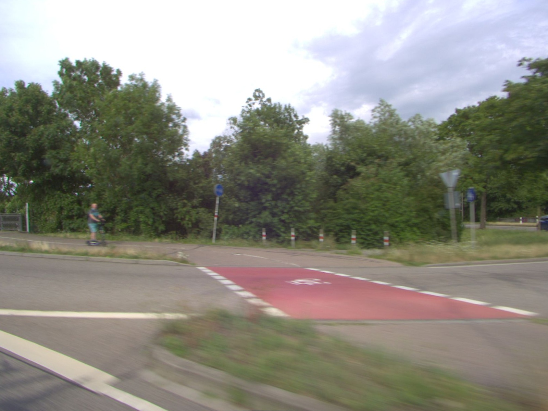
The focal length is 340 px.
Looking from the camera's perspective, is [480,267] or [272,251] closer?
[480,267]

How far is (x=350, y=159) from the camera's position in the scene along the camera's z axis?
20753mm

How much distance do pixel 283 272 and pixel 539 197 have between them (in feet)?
90.8

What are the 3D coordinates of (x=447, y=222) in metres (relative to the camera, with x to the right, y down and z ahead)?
(11.19, 1.08, 22.35)

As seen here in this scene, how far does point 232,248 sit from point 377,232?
305 inches

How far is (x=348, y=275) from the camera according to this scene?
29.5ft

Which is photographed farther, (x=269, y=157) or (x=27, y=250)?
(x=269, y=157)

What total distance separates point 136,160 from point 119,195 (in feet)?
9.79

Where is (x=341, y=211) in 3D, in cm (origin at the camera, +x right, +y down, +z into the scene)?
(347, 29, 1748)

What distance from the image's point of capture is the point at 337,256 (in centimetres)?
1299

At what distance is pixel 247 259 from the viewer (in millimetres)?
12156

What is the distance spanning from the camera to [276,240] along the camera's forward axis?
17.0 metres

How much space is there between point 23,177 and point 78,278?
532 inches

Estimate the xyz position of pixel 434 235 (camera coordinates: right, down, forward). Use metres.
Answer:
(9.53, 1.74, 20.57)

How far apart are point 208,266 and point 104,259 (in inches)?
155

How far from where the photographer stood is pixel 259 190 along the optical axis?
1790 cm

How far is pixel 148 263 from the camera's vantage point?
36.1ft

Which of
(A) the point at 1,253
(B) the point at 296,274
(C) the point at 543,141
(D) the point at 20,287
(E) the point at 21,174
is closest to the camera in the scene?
(D) the point at 20,287

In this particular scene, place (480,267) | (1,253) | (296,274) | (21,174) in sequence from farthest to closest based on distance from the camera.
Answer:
(21,174)
(1,253)
(480,267)
(296,274)

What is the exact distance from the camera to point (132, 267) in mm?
9918

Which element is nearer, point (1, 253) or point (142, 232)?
point (1, 253)

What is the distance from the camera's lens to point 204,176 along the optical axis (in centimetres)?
2168

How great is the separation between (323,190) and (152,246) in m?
13.4
